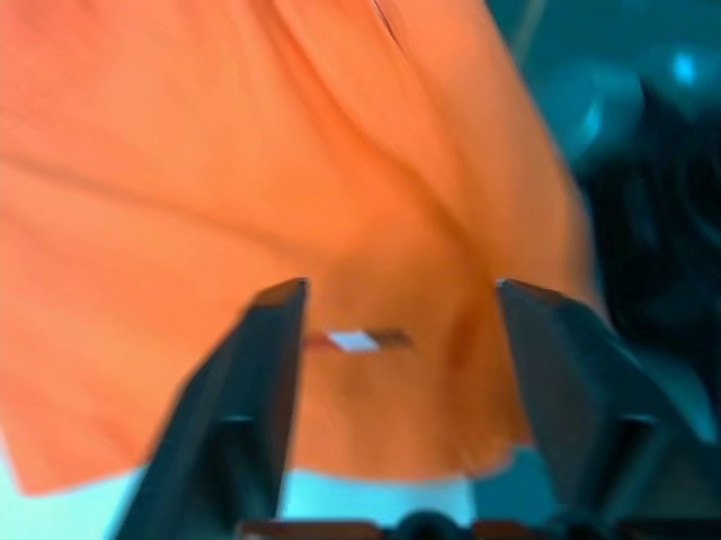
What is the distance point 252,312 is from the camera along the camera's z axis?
8.3cm

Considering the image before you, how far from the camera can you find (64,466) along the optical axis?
0.160 metres

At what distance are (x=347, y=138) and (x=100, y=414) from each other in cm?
14.2

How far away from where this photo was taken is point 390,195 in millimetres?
175

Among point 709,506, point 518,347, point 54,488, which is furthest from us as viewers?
point 54,488

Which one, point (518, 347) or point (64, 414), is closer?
point (518, 347)

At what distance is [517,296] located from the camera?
9.7cm

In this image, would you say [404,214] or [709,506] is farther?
[404,214]

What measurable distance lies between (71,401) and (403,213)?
142 mm

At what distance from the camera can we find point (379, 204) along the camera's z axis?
176 millimetres

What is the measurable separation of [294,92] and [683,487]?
0.606 ft

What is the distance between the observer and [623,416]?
6.4 centimetres

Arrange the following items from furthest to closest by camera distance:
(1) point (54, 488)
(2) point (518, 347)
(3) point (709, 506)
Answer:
(1) point (54, 488) > (2) point (518, 347) > (3) point (709, 506)

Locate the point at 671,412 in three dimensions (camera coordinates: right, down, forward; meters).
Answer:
(0.047, 0.021, 0.065)

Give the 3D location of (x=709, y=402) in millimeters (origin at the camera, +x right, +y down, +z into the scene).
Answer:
(129, 48, 160)

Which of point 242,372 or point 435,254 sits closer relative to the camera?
point 242,372

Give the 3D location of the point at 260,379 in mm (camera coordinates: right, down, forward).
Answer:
(-15, 17, 69)

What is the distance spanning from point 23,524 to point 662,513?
0.632 ft

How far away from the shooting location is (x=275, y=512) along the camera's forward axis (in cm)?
7.6

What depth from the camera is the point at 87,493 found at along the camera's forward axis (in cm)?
15.7

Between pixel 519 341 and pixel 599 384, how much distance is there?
2.8cm

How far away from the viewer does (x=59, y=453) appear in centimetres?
16.1
